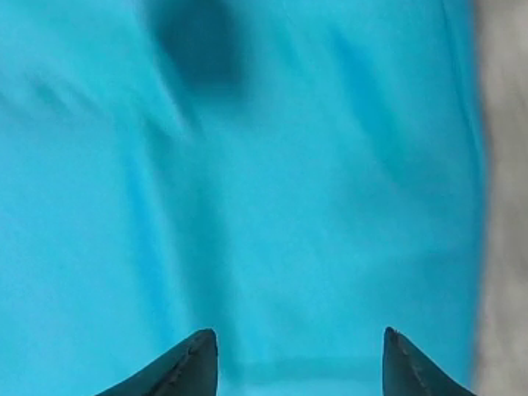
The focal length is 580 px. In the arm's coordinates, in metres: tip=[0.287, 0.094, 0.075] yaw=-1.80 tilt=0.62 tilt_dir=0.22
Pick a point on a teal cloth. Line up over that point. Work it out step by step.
Teal cloth: at (121, 137)
Where the gripper would land: (358, 270)
Error right in the image ≈ -0.091 m
Error up in the image ≈ 0.046 m
Image right, in the arm's axes = (cos(yaw), sin(yaw)) = (cos(-1.80), sin(-1.80)) = (-0.227, -0.974)
Image up, in the arm's axes = (-sin(yaw), cos(yaw)) = (0.974, -0.227)
Move = error right × image right + error up × image up = -0.091 × (-0.227, -0.974) + 0.046 × (0.974, -0.227) = (0.065, 0.078) m
New position = tip + move = (0.287, 0.094) + (0.065, 0.078) = (0.352, 0.172) m
Length of the move = √(0.065² + 0.078²) = 0.102 m
Lined up before moving (within 0.02 m)? 0.102 ≥ 0.02, so no
